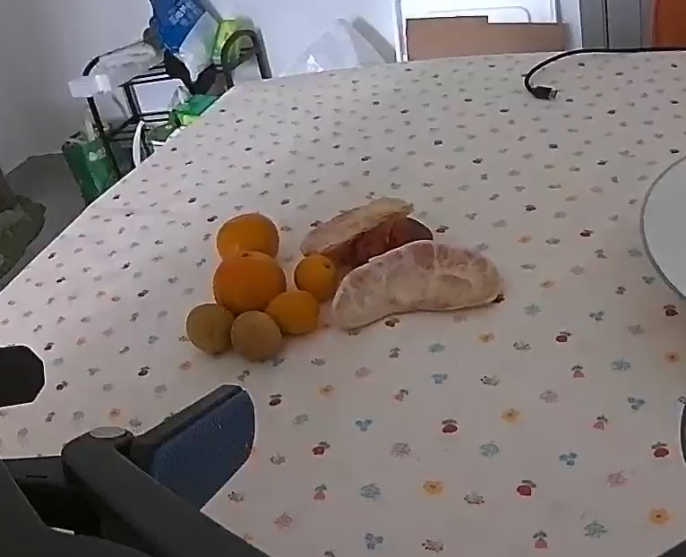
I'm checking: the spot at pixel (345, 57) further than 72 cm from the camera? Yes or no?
Yes.
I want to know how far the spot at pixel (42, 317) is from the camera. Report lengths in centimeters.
43.2 cm.
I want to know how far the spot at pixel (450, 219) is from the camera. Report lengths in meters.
0.410 m.
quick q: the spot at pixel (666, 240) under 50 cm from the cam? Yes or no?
Yes.
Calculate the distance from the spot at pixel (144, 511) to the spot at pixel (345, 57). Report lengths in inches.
70.0 in.
